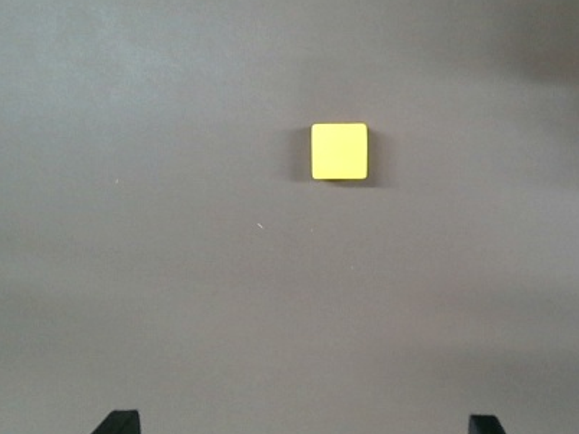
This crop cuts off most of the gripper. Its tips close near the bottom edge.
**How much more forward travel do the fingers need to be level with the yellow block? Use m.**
Around 0.353 metres

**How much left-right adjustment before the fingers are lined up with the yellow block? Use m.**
0.006 metres right

